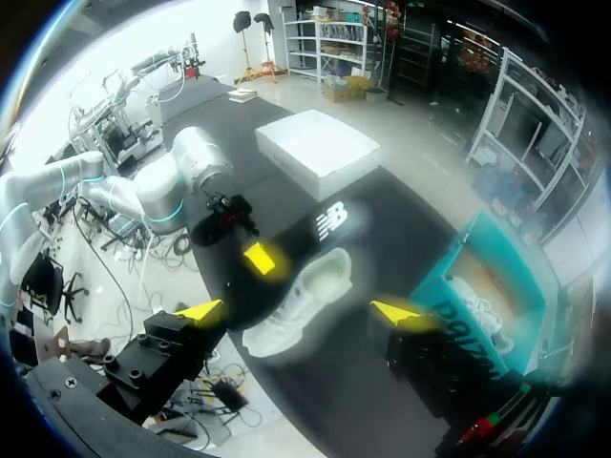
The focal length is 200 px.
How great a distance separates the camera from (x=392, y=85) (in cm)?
262.3

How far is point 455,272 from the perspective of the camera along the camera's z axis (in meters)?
0.439

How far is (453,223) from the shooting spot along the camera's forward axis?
1431 mm

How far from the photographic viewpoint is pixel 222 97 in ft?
4.134

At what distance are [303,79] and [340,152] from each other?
13.995 feet

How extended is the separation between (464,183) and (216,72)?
498.8 centimetres

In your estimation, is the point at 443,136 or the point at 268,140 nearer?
the point at 268,140

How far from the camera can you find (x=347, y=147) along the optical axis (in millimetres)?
595

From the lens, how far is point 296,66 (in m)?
3.868

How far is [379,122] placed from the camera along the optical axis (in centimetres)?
232.1

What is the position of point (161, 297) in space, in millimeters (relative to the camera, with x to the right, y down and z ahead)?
(-1039, 499, 1209)

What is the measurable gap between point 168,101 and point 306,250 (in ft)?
8.374

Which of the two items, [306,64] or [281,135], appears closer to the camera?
[281,135]

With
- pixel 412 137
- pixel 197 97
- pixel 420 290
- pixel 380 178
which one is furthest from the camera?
pixel 412 137

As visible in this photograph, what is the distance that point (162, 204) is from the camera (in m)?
0.323

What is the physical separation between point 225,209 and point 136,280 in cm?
170.0

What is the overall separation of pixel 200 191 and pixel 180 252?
1371 millimetres

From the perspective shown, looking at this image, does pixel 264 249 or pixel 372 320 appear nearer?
pixel 372 320

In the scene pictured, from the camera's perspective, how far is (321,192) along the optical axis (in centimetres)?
57.1

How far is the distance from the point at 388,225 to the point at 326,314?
0.999 feet

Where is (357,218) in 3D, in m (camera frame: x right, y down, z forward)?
(0.167, -0.038, 0.564)

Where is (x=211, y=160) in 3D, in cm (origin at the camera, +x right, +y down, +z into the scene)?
(-15.6, -12.5, 31.9)

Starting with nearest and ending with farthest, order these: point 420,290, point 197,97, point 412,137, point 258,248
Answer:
point 258,248 → point 420,290 → point 197,97 → point 412,137
